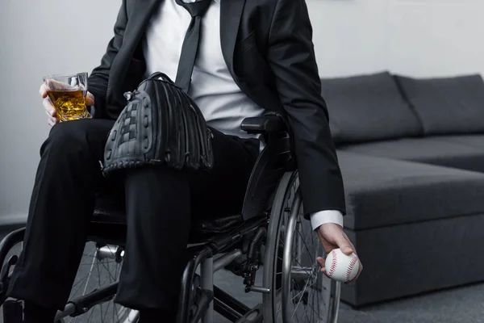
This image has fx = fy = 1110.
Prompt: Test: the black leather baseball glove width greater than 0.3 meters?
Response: no

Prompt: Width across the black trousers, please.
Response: around 0.40 meters

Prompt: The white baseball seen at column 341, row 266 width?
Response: around 0.08 meters

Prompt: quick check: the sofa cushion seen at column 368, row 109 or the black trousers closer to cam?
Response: the black trousers

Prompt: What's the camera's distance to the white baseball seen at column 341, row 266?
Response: around 2.49 meters

